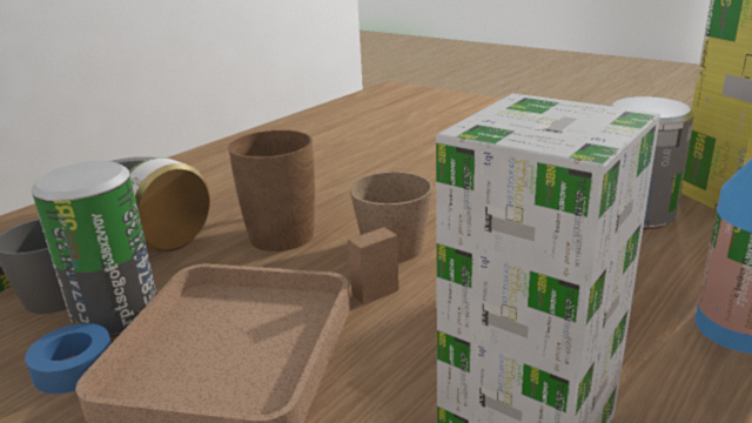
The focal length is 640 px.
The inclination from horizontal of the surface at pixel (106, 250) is 90°.
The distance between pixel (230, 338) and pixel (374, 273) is 0.12 m.
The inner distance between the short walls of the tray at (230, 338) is 0.16 m.
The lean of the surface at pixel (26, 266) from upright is 3°.
